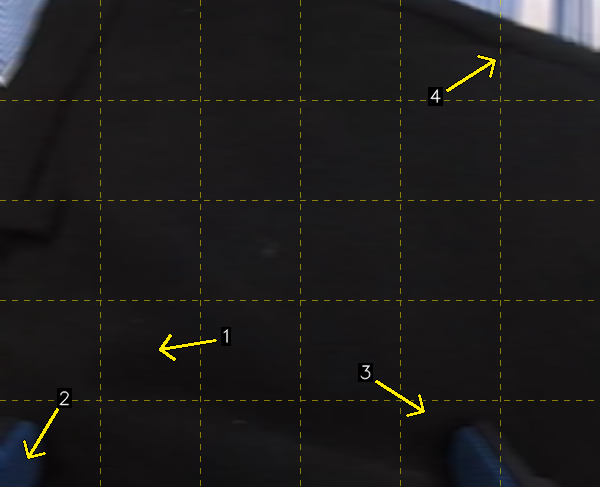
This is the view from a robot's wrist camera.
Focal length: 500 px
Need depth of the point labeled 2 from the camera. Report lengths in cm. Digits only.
8.9
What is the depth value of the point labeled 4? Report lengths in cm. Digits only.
12.9
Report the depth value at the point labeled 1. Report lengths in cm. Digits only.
10.6
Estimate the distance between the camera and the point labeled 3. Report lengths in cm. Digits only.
10.1
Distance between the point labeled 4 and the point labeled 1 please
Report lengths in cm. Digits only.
11.9
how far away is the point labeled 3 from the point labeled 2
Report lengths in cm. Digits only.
8.7
